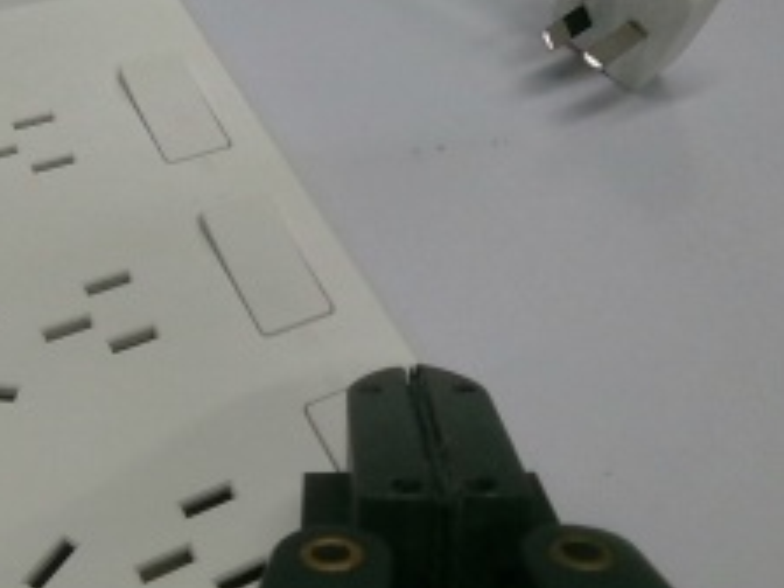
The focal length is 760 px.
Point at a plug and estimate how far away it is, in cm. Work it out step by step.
Pixel: (635, 12)
Edges: (551, 28), (701, 28)
Size in pixels = 701 - 551 = 150 px
Physical size ≈ 3.7 cm
Distance from the camera = focal length * physical size / size in pixels = 760 * 3.7 / 150 = 18.7 cm
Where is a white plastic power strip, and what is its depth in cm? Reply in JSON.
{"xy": [106, 316], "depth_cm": 12.7}
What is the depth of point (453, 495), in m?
0.079
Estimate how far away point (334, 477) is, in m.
0.090
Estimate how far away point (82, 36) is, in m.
0.163
